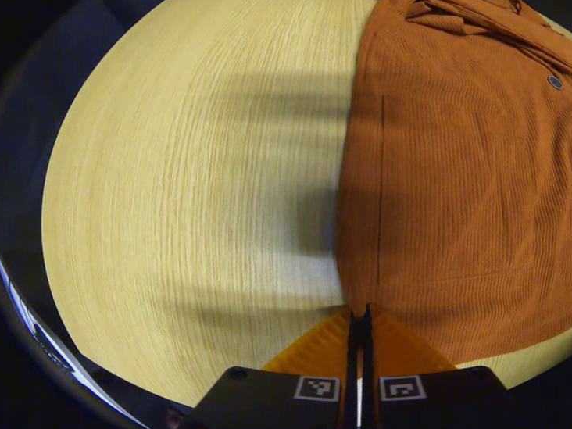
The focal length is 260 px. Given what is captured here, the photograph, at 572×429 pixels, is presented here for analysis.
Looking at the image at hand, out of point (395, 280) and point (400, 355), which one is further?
point (395, 280)

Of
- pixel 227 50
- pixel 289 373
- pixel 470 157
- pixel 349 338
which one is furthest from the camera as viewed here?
pixel 227 50

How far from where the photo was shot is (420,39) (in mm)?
151

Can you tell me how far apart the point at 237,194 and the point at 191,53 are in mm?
182

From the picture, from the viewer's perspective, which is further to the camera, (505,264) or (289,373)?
(505,264)

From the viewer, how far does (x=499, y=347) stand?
0.382 feet

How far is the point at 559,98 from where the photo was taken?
0.365 feet

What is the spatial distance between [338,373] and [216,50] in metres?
0.282

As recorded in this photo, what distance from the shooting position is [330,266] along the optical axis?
0.150 metres

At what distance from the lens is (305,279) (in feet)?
0.500

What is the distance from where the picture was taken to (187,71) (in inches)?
7.39

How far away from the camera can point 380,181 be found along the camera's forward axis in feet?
0.479

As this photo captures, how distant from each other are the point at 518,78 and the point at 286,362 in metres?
0.317

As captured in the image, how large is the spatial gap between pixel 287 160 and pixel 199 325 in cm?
15.0

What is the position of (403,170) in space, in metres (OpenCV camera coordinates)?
(0.073, -0.032, 0.142)

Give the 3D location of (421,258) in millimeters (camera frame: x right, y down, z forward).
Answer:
(81, 31, 134)

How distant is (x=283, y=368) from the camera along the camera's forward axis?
0.083 metres

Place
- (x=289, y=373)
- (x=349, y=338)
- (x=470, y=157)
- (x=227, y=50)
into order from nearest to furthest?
(x=289, y=373) < (x=349, y=338) < (x=470, y=157) < (x=227, y=50)

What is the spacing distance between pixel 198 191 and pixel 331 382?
0.503 ft

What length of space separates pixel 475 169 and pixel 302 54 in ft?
0.568

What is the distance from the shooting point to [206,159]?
174mm

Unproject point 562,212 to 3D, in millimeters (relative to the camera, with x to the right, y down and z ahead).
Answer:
(215, -1, 106)

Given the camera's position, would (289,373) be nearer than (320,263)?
Yes
